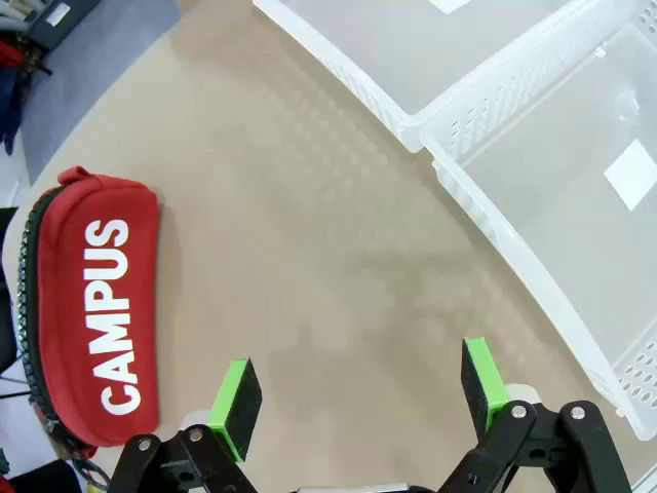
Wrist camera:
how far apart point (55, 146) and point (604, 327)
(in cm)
About 231.2 centimeters, straight-line.

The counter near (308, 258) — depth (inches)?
10.1 inches or so.

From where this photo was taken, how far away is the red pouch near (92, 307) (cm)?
Around 23.6 centimeters.

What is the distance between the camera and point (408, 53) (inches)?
Around 10.0 inches.

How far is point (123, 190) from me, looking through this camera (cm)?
It's roughly 24.9 centimeters from the lens.

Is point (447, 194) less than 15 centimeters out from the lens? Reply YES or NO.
NO

